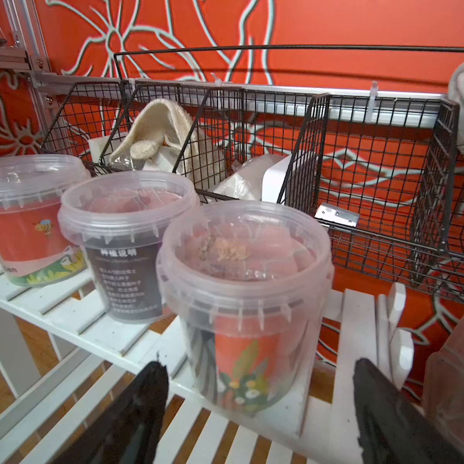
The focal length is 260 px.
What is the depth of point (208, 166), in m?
0.31
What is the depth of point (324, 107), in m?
0.29
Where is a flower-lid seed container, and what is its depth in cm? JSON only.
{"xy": [9, 190], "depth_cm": 14.8}
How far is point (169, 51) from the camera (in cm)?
37.7
